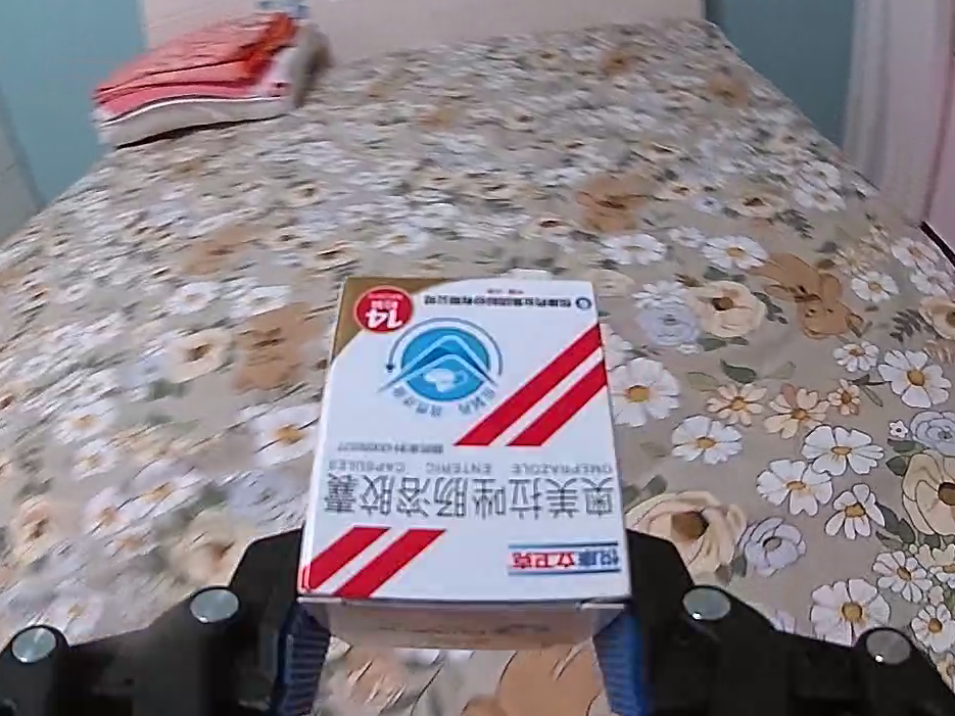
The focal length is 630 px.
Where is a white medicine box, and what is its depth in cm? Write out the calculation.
Pixel: (466, 451)
Endpoints: (314, 462), (617, 462)
Size in the image = 617 − 314 = 303 px
Actual size ≈ 4.6 cm
Distance = focal length × actual size / size in the image = 630 × 4.6 / 303 = 9.6 cm
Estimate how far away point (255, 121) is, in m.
1.52
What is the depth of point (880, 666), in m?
0.06
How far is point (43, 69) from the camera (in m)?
1.88
